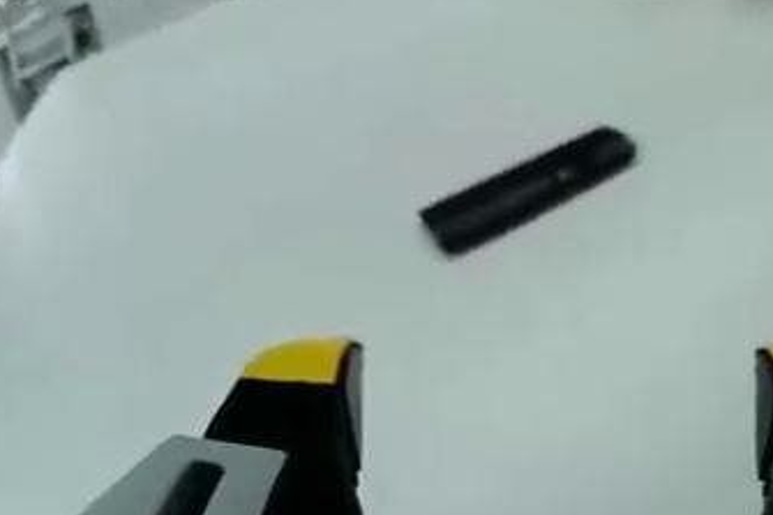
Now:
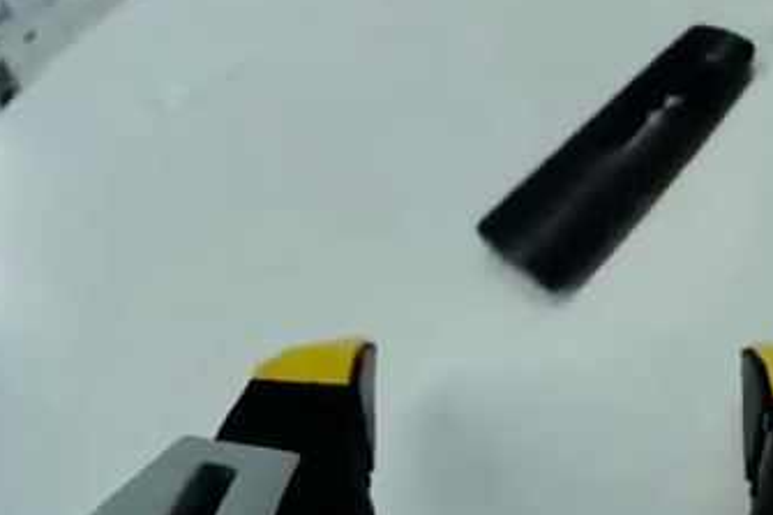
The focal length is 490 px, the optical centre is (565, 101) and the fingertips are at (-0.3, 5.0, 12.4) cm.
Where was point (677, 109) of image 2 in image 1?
[566, 181]
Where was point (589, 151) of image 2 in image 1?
[500, 190]
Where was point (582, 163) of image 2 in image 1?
[492, 196]
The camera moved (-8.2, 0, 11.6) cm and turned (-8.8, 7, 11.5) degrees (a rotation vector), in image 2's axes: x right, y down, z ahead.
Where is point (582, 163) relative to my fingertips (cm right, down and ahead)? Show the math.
Same point in image 1: (492, 196)
Lens distortion: small
With the camera's turn undone = (492, 196) rotated by (8.8, -7, -11.5) degrees = (445, 140)
Disparity in x = 445 - 582 = -137 px
Pixels from centre = 445 - 565 = -120 px
Depth = (focal length × move right - pixels from centre × move ahead) / disparity = (490 × (-8.2) - (-120) × 11.6) / (-137) = (-4018 - (-1392)) / (-137) = -2626 / (-137) = 19.2 cm
Right of the camera = (x - centre x) × depth / focal length = (582 - 565) × 19.2 / 490 = 0.7 cm
Down from the camera = (y - centre y) × depth / focal length = (163 - 101) × 19.2 / 490 = 2.4 cm
From the fingertips = (right, down, depth) - fingertips = (0.7, 2.4, 19.2) - (-0.3, 5.0, 12.4) = (1.0, -2.6, 6.8) cm
Between the fingers? no
